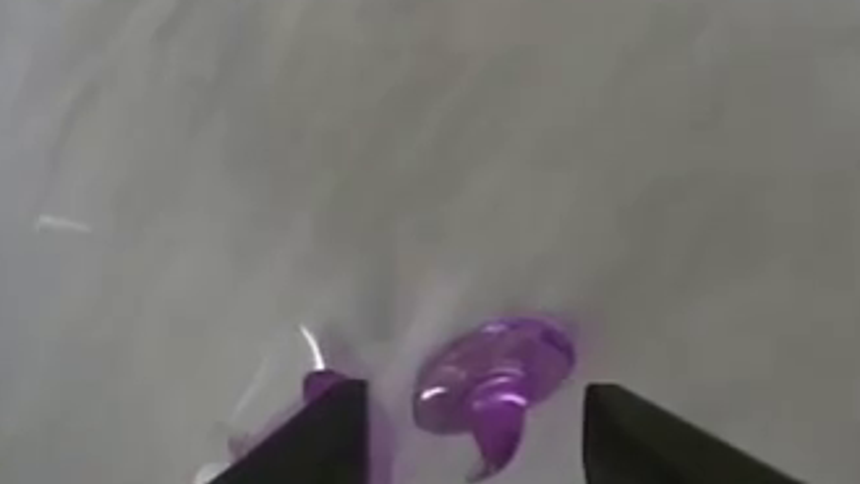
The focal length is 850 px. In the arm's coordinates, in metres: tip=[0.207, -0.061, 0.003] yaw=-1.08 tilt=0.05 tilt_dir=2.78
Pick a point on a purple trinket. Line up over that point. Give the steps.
Purple trinket: pixel (490, 380)
Going straight down, the gripper lands at: (477, 379)
Error right in the picture ≈ 0.002 m
Error up in the picture ≈ 0.000 m
Picture right, in the arm's axes = (cos(yaw), sin(yaw)) = (cos(-1.08), sin(-1.08)) = (0.471, -0.882)
Picture up, in the arm's axes = (-sin(yaw), cos(yaw)) = (0.882, 0.471)
Move = error right × picture right + error up × picture up = 0.002 × (0.471, -0.882) + 0.000 × (0.882, 0.471) = (0.001, -0.002) m
Goal = tip + move = (0.207, -0.061) + (0.001, -0.002) = (0.208, -0.063) m
Distance to move = √(0.001² + (-0.002)²) = 0.002 m
Lined up before the move (within 0.02 m)? 0.002 < 0.02, so yes
